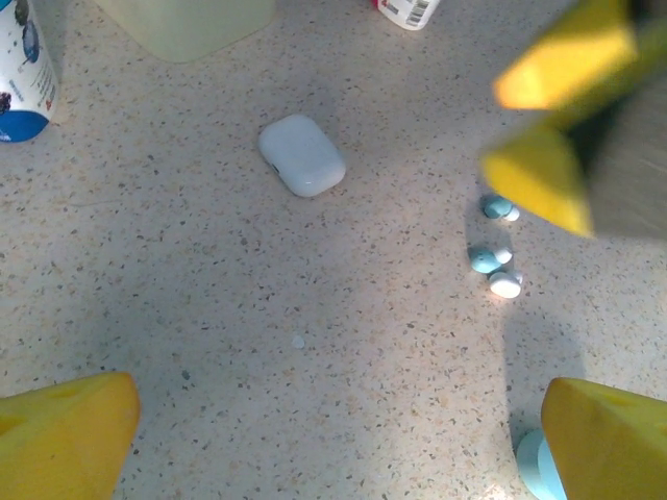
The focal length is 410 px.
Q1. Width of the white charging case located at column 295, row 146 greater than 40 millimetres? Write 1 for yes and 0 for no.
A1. 1

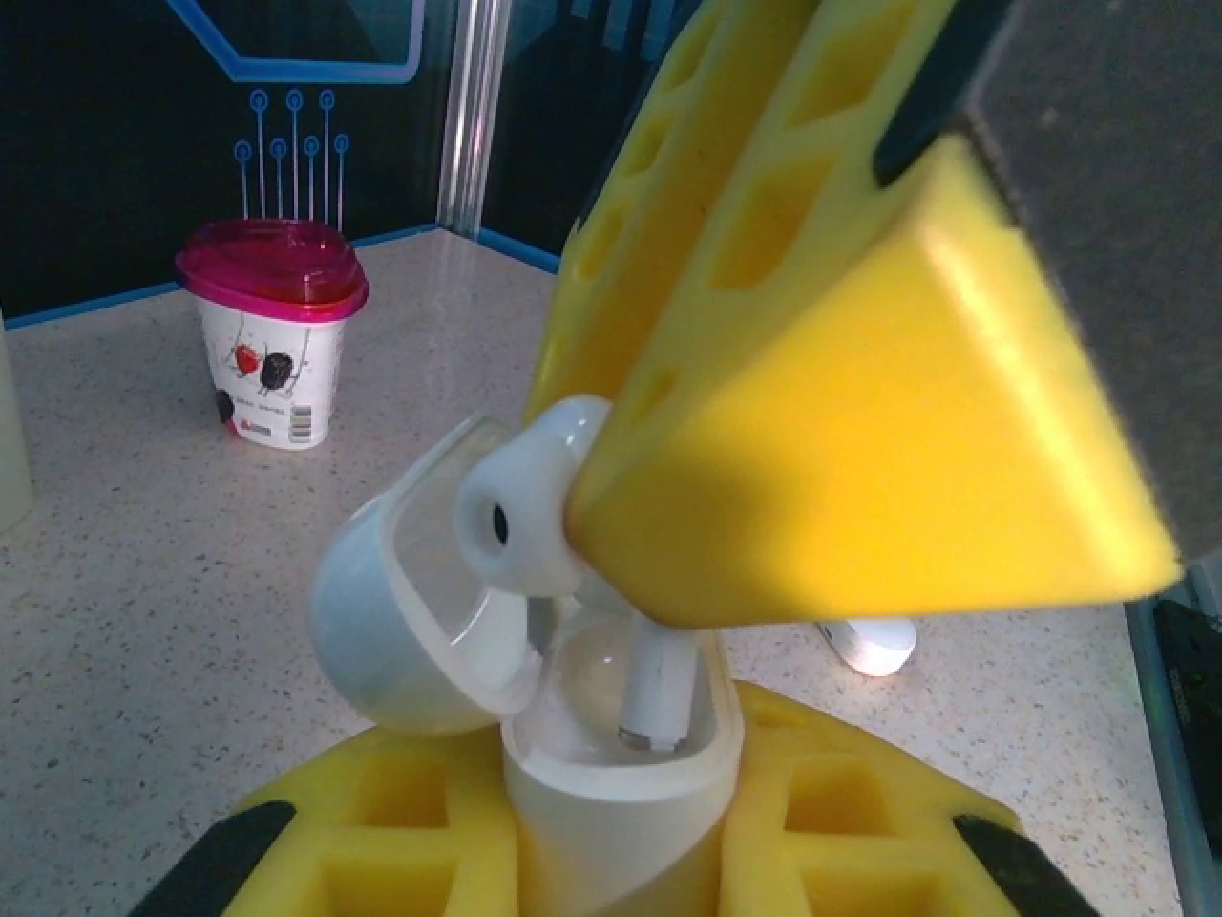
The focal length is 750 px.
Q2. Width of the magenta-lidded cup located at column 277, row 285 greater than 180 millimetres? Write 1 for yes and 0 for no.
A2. 0

